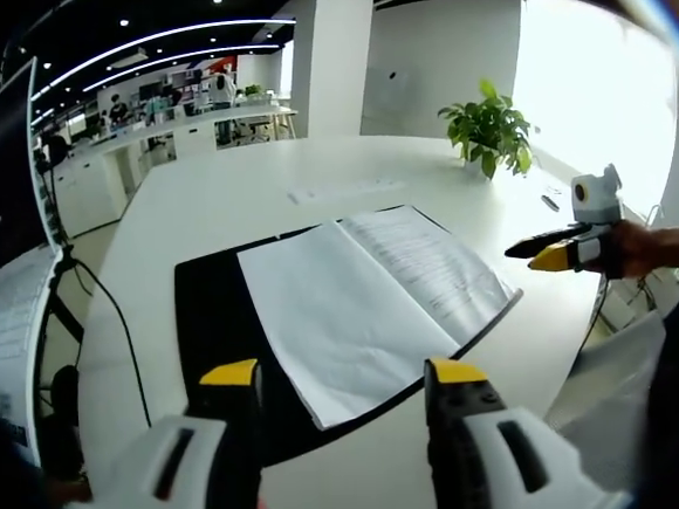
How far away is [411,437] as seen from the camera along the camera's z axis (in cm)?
18.0

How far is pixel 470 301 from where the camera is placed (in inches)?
12.11

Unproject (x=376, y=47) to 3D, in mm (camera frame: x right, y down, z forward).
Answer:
(540, -3096, 2696)

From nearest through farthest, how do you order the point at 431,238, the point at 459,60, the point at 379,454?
the point at 379,454 → the point at 431,238 → the point at 459,60

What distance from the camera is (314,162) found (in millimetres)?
751

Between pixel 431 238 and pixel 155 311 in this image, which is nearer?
pixel 155 311

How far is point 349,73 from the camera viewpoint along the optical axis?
2339 millimetres

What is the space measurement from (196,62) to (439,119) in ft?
20.255

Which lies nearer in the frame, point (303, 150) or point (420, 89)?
point (303, 150)

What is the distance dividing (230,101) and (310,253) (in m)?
4.535

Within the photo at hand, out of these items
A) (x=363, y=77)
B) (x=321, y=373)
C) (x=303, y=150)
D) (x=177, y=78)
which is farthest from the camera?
(x=177, y=78)

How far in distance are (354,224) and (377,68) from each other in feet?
11.876

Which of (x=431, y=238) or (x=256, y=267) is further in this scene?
(x=431, y=238)

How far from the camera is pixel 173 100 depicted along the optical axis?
278.9 centimetres

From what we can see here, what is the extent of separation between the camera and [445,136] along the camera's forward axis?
2.474 metres

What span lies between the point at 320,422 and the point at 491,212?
2.058ft

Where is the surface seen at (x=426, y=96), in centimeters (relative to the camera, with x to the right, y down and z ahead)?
(106.4, -193.4, 243.8)

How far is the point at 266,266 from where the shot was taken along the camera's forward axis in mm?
356

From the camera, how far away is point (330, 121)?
2.668 meters

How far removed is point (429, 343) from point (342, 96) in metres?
3.006

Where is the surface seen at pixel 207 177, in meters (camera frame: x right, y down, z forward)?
(-0.393, -0.228, 0.636)

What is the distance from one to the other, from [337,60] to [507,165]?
2432mm

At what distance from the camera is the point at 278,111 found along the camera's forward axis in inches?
83.50
